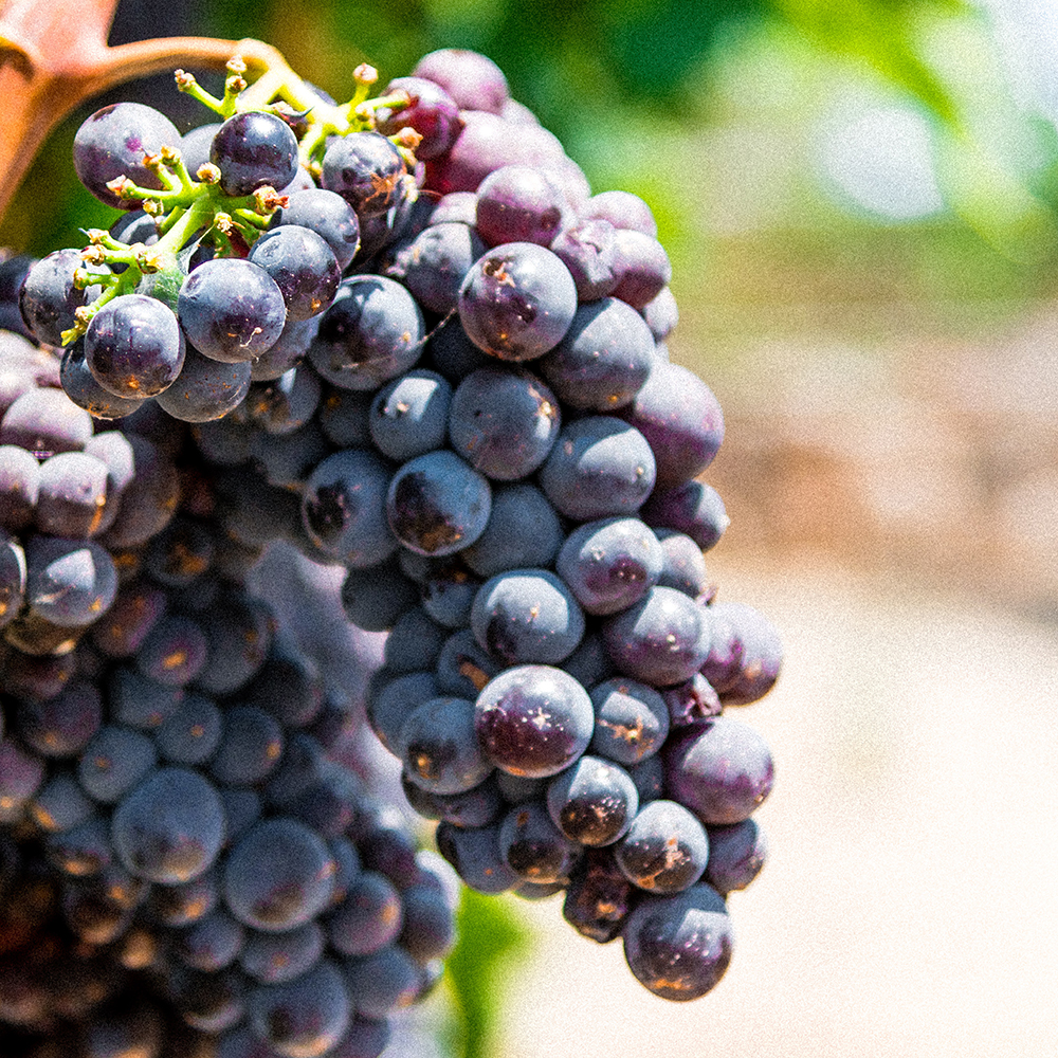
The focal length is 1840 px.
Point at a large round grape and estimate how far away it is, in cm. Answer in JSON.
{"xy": [517, 302], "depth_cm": 23.8}
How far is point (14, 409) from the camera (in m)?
0.26
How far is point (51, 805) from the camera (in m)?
0.28
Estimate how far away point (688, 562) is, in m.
0.26
